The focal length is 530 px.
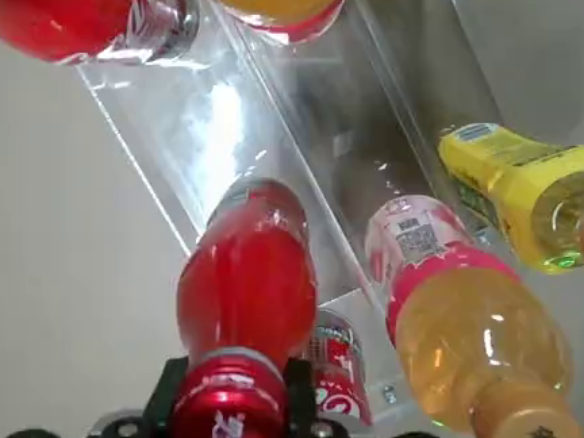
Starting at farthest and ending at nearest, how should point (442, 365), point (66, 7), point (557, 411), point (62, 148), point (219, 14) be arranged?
1. point (62, 148)
2. point (219, 14)
3. point (442, 365)
4. point (557, 411)
5. point (66, 7)

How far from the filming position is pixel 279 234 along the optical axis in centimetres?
18.5

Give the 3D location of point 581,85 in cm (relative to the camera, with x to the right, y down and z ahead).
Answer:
(22.6, -10.4, 41.7)

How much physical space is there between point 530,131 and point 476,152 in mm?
104

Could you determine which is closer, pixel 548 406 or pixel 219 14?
pixel 548 406

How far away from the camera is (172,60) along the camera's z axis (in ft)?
0.858

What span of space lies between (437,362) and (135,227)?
1.067ft

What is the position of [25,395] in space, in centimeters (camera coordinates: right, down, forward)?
(-26.6, 17.6, 50.8)

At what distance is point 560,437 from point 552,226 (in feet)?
0.389

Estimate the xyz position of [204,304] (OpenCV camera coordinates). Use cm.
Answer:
(-2.6, 2.5, 15.3)

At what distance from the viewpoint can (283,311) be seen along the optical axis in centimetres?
15.8

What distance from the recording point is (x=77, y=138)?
43.9 centimetres

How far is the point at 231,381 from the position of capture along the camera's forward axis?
114 mm

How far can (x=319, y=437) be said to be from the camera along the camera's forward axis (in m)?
0.107

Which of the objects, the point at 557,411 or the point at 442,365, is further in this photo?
the point at 442,365

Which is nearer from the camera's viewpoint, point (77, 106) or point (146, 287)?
point (77, 106)

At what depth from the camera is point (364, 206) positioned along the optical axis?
446mm

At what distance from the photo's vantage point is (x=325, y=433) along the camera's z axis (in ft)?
0.353

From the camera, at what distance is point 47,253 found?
467 millimetres

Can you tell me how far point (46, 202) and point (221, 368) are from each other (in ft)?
1.294

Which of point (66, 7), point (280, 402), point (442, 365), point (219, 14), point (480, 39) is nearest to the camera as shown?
point (280, 402)

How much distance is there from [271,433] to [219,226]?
3.70 inches

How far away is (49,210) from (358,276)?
29.6 cm
